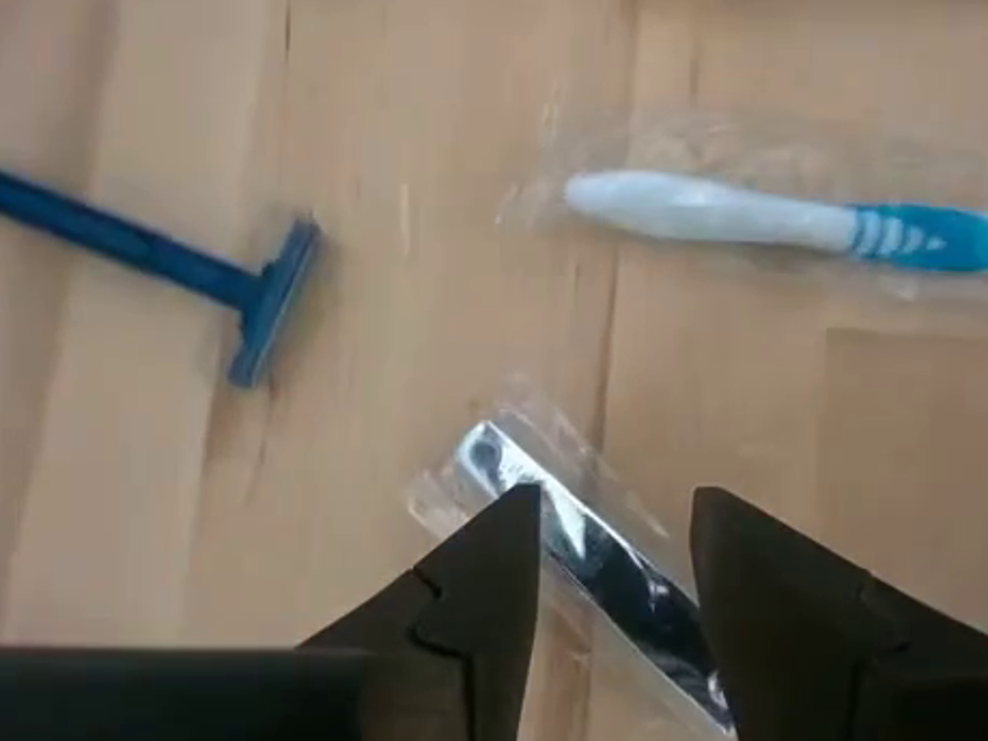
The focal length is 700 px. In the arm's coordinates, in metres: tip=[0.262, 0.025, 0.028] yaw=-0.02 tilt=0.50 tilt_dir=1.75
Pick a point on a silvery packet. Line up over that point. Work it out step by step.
Silvery packet: at (580, 550)
Where the gripper would land: (632, 504)
Error right in the image ≈ -0.011 m
Error up in the image ≈ -0.009 m
Image right, in the arm's axes = (cos(yaw), sin(yaw)) = (cos(-0.02), sin(-0.02)) = (1.000, -0.020)
Image up, in the arm's axes = (-sin(yaw), cos(yaw)) = (0.020, 1.000)
Move = error right · image right + error up · image up = -0.011 · (1.000, -0.020) + (-0.009) · (0.020, 1.000) = (-0.011, -0.009) m
Goal = tip + move = (0.262, 0.025) + (-0.011, -0.009) = (0.251, 0.016) m
Distance to move = √((-0.011)² + (-0.009)²) = 0.014 m
Lined up before the move (within 0.02 m)? 0.014 < 0.02, so yes
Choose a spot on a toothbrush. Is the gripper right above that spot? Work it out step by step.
Toothbrush: at (890, 227)
Where the gripper would land: (632, 504)
Error right in the image ≈ 0.055 m
Error up in the image ≈ 0.059 m
Image right, in the arm's axes = (cos(yaw), sin(yaw)) = (cos(-0.02), sin(-0.02)) = (1.000, -0.020)
Image up, in the arm's axes = (-sin(yaw), cos(yaw)) = (0.020, 1.000)
Move = error right · image right + error up · image up = 0.055 · (1.000, -0.020) + 0.059 · (0.020, 1.000) = (0.056, 0.058) m
Goal = tip + move = (0.262, 0.025) + (0.056, 0.058) = (0.318, 0.083) m
Distance to move = √(0.056² + 0.058²) = 0.081 m
Lined up (within 0.02 m)? 0.081 ≥ 0.02, so no
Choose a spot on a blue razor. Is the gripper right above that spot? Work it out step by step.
Blue razor: at (119, 238)
Where the gripper would land: (632, 504)
Error right in the image ≈ -0.113 m
Error up in the image ≈ 0.058 m
Image right, in the arm's axes = (cos(yaw), sin(yaw)) = (cos(-0.02), sin(-0.02)) = (1.000, -0.020)
Image up, in the arm's axes = (-sin(yaw), cos(yaw)) = (0.020, 1.000)
Move = error right · image right + error up · image up = -0.113 · (1.000, -0.020) + 0.058 · (0.020, 1.000) = (-0.112, 0.060) m
Goal = tip + move = (0.262, 0.025) + (-0.112, 0.060) = (0.150, 0.085) m
Distance to move = √((-0.112)² + 0.060²) = 0.127 m
Lined up (within 0.02 m)? 0.127 ≥ 0.02, so no
